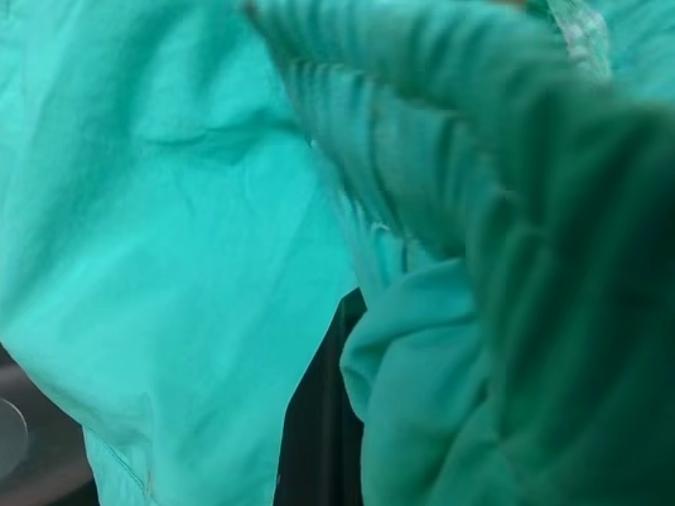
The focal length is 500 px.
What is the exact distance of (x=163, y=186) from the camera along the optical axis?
0.113 meters

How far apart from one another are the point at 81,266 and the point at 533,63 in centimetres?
10.3

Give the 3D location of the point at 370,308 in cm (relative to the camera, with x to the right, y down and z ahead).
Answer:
(0.5, 0.8, 7.2)

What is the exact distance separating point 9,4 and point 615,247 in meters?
0.156

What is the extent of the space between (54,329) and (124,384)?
2.3cm

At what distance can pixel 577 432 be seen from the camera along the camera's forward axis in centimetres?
7.0

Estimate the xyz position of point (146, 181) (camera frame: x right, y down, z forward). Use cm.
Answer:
(-4.4, -1.6, 11.4)

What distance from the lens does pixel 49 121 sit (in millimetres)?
115

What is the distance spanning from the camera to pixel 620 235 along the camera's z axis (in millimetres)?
74

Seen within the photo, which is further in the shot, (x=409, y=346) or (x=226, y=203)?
(x=226, y=203)

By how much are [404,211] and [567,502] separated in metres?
0.045

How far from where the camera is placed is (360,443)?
0.204 feet

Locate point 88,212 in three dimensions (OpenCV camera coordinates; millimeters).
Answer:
(-58, -9, 116)

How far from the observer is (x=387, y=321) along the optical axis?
7.0cm

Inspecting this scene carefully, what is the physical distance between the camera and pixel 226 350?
10.1 cm

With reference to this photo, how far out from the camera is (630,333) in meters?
0.073

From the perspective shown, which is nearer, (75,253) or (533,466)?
(533,466)

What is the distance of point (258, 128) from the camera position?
0.353 ft

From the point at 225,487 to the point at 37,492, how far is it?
10.36 inches
